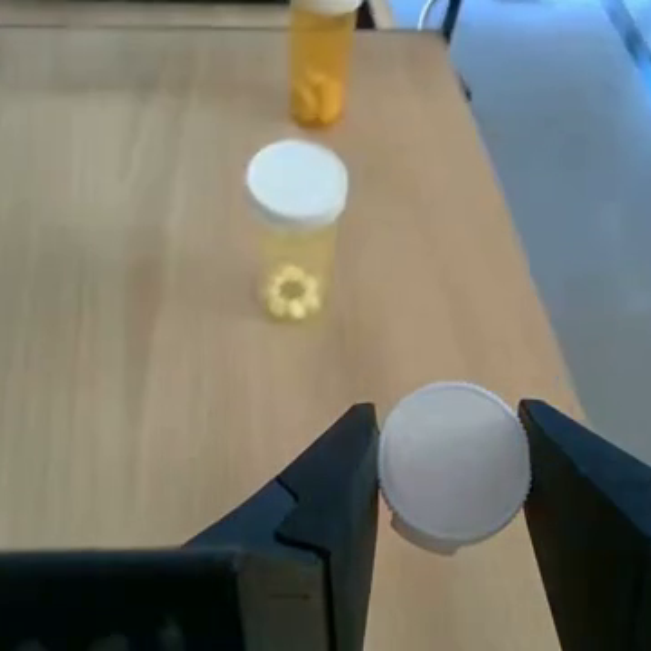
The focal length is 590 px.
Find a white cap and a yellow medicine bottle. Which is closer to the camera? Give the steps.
White cap: at (454, 449), depth ≈ 9.6 cm
Yellow medicine bottle: at (299, 178), depth ≈ 15.3 cm
Comparison: 9.6 < 15.3
Closer: white cap
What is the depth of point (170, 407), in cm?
18.2
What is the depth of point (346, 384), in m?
0.20
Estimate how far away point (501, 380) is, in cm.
20.6
